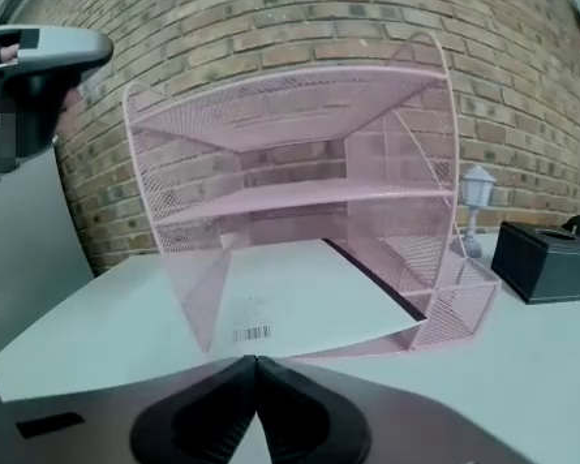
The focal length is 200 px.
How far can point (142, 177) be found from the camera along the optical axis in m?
0.131

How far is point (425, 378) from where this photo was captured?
14.4cm

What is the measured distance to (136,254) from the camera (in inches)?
21.77

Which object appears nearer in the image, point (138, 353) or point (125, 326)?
point (138, 353)

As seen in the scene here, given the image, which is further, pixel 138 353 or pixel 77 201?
pixel 77 201

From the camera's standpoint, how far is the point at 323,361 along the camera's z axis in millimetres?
179

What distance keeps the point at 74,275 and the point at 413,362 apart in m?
0.925

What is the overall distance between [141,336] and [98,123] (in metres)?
0.685

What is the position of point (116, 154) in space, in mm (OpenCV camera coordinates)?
(-518, -261, 454)

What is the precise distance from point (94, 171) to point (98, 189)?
0.066 metres

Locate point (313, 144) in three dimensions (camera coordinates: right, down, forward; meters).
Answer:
(0.056, -0.201, 0.441)

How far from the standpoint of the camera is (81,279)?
46.0 centimetres

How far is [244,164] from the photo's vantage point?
0.458m

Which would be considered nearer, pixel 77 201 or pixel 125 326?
pixel 125 326

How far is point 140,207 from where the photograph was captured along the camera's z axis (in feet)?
1.653

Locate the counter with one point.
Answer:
(567, 353)

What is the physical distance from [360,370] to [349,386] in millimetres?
133

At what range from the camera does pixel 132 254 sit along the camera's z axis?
0.554m
